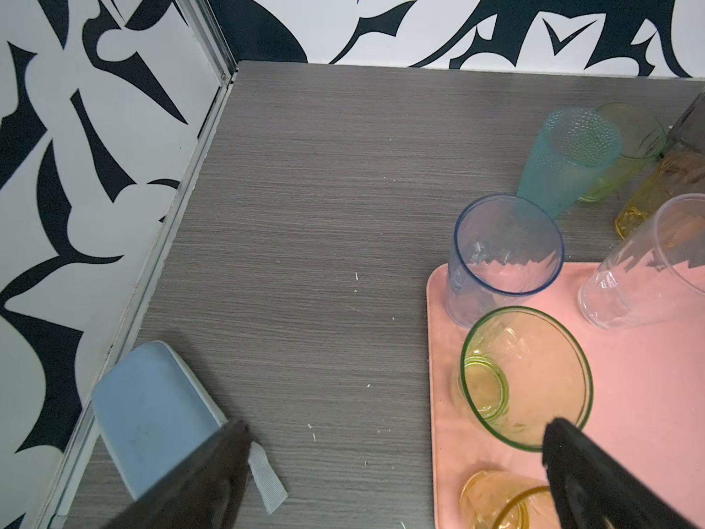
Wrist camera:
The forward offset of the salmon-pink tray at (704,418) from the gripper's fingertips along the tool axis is 14.8 cm.
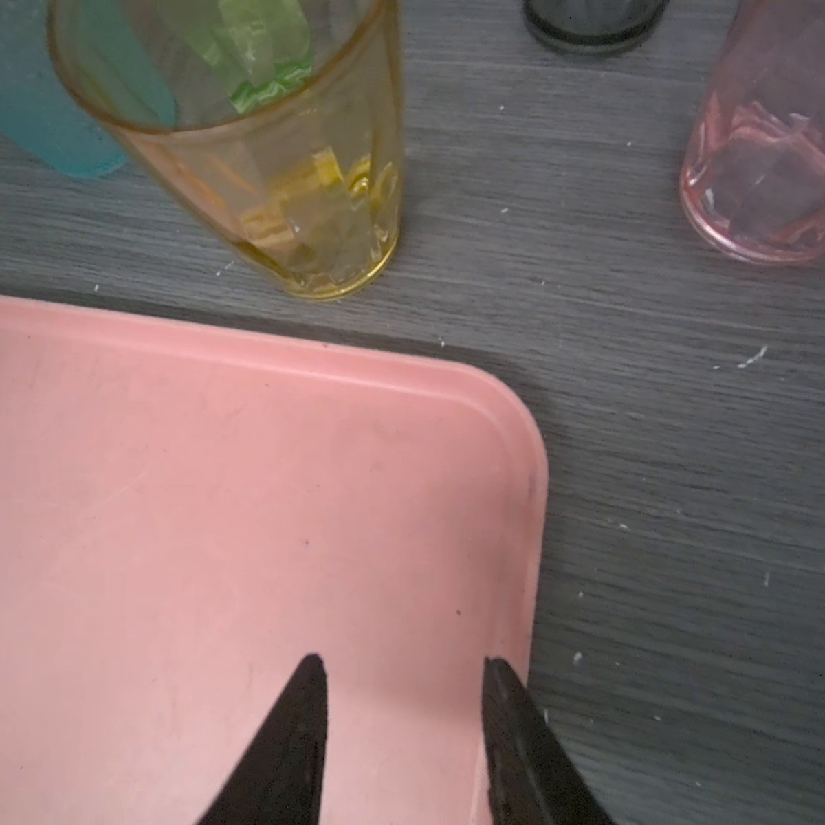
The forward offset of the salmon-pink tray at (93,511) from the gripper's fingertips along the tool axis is 7.8 cm.
